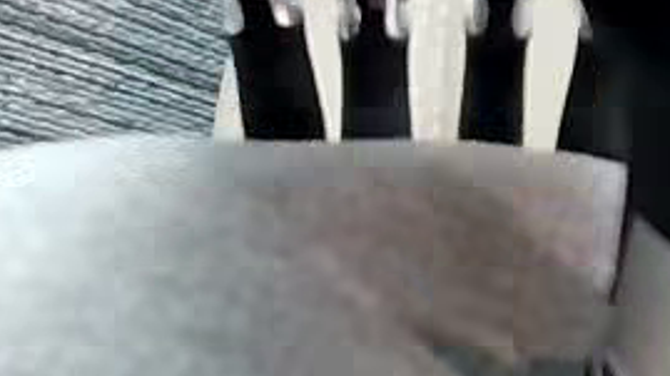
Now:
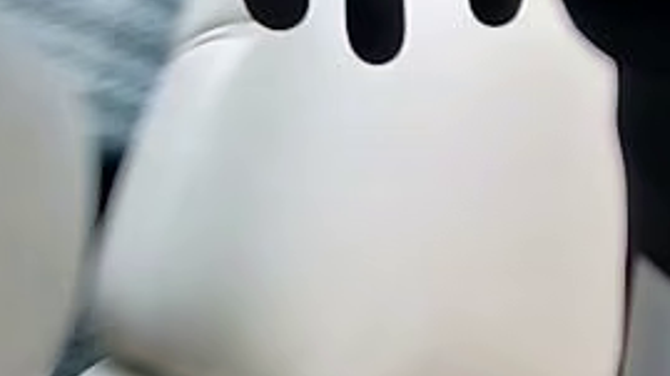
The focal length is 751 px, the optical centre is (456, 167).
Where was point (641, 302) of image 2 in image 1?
on the gripper
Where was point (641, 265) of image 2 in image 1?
on the gripper
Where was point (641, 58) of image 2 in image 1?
on the gripper
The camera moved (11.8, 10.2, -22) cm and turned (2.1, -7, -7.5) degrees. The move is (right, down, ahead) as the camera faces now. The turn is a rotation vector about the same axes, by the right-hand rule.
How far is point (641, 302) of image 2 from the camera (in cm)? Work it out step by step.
In image 1: it moves with the camera, so can't triangulate
Depth by eye: about 7.3 cm
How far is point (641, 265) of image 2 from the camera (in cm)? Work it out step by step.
In image 1: it moves with the camera, so can't triangulate
Depth by eye: about 7.2 cm
